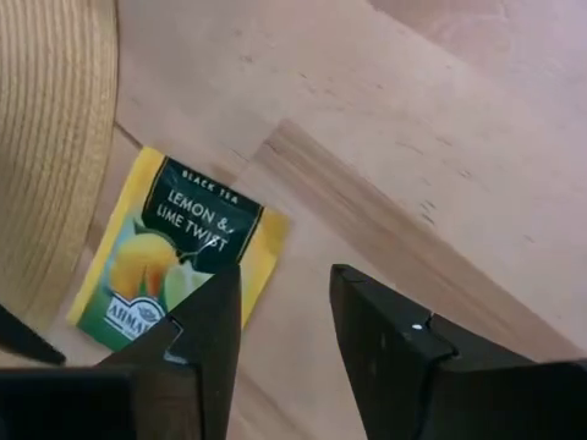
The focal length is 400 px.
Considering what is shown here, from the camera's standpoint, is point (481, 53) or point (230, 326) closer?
point (230, 326)

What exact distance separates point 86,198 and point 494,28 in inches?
5.92

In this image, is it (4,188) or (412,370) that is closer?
(412,370)

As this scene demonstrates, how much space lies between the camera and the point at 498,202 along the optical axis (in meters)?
0.118

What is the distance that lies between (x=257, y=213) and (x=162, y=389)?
98 millimetres

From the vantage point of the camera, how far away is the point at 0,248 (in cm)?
16.1

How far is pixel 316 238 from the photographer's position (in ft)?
0.426

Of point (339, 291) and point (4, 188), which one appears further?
point (4, 188)

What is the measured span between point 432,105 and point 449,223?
35mm

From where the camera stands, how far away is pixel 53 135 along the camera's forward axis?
156 millimetres

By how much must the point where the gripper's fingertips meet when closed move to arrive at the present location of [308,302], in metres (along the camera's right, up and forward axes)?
(0.004, -0.008, 0.020)

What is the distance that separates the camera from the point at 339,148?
0.129 metres

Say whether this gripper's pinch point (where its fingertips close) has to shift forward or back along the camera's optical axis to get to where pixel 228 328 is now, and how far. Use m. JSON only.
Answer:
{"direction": "back", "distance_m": 0.031}

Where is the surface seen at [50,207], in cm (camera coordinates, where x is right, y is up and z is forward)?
(-10.0, 0.5, 15.5)

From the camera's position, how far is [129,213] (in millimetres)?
146

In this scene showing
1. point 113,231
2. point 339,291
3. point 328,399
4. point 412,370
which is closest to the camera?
point 412,370

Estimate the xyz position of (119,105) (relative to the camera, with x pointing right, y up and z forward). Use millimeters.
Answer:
(-68, 45, 150)

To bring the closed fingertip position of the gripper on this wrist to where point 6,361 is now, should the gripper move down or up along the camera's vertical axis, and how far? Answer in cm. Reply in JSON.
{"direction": "down", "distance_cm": 4.1}

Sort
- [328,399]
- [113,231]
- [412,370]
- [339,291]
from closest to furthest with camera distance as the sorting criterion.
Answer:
[412,370]
[339,291]
[328,399]
[113,231]

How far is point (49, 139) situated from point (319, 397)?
145mm

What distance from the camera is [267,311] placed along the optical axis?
133 mm

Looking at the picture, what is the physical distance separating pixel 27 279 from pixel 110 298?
44mm

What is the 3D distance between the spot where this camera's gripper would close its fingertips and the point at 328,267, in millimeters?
22

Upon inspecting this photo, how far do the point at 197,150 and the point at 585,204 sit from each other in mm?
117

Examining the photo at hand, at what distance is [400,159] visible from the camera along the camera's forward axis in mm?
125

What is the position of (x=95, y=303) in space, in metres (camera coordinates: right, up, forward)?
(-0.076, -0.032, 0.148)

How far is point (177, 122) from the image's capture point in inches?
5.64
